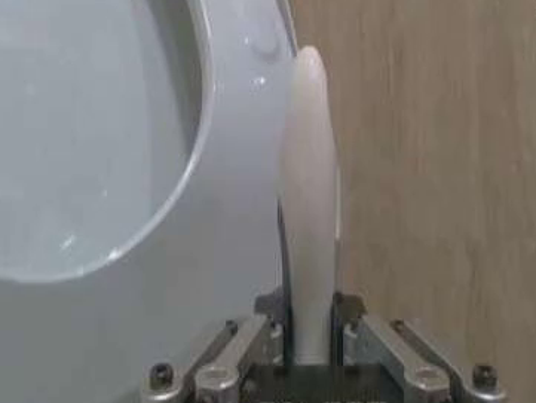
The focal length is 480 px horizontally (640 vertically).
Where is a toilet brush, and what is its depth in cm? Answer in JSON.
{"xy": [311, 198], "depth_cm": 17.1}
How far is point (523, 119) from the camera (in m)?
0.548
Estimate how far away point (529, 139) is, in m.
0.543
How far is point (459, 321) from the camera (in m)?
0.592
